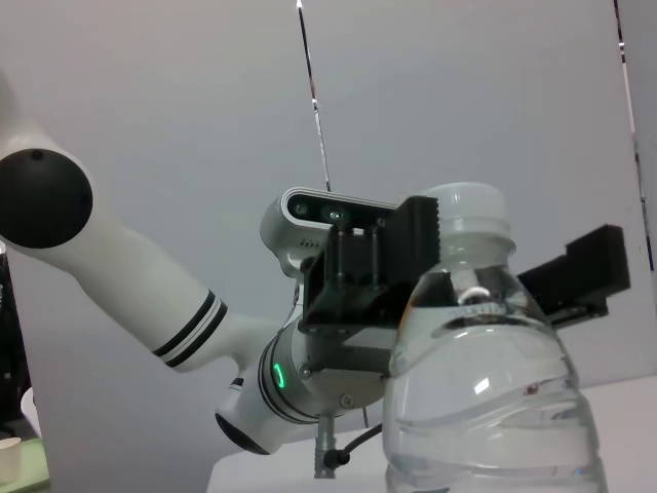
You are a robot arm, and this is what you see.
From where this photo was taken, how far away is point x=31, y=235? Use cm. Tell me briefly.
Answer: Roughly 38.5 cm.
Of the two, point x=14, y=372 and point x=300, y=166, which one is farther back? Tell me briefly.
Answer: Point x=14, y=372, by depth.
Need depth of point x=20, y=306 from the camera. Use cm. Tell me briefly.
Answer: Somewhere near 78.6 cm.
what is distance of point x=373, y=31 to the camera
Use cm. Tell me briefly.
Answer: Roughly 79.4 cm from the viewpoint.
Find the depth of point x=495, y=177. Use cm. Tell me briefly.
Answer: Maybe 82.1 cm.
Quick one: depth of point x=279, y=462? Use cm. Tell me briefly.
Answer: 74.6 cm, roughly.
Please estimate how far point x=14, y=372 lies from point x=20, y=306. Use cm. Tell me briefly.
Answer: Around 276.4 cm.
